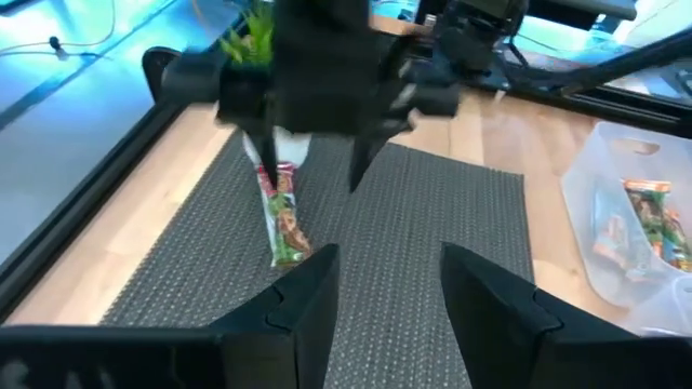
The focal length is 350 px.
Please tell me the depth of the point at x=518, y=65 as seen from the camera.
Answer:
~22.5 inches.
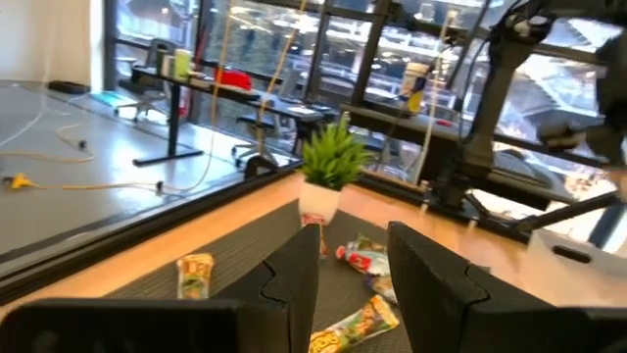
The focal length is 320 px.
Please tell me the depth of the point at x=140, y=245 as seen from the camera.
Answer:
~14.9 inches.
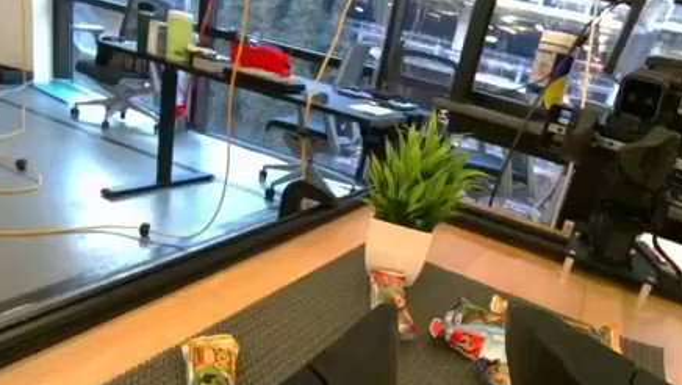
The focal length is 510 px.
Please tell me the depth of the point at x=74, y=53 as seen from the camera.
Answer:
~169.4 inches.
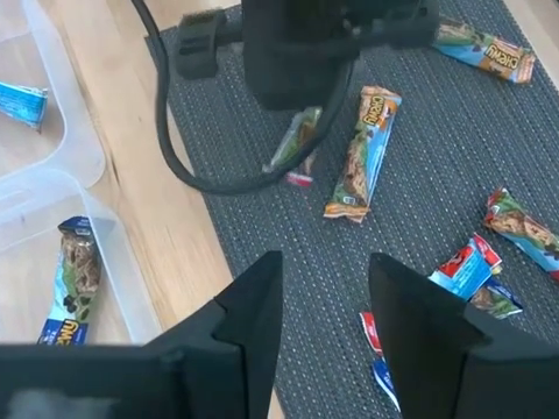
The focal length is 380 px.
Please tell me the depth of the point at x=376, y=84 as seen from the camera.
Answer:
~14.4 inches.
